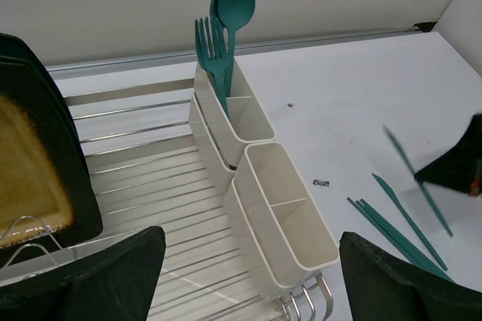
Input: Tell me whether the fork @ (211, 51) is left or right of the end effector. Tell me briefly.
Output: Left for the fork @ (211, 51).
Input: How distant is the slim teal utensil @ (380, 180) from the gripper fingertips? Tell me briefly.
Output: I estimate 450 mm.
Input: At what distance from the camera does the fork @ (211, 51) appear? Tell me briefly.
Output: Somewhere near 296 mm.
